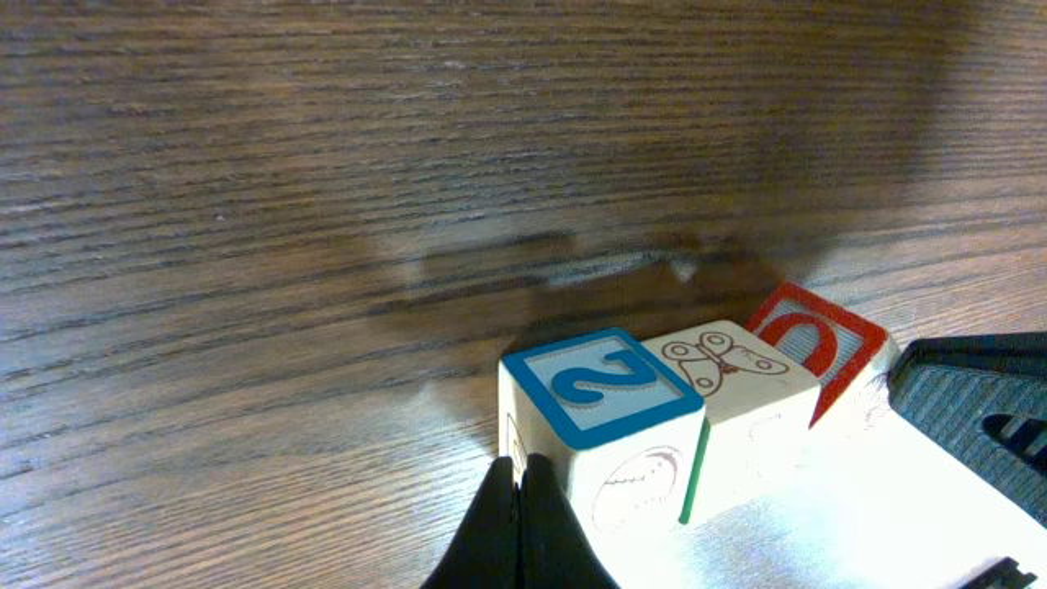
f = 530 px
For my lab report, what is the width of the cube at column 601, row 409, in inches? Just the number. 1.6
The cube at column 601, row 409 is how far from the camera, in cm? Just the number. 9.5
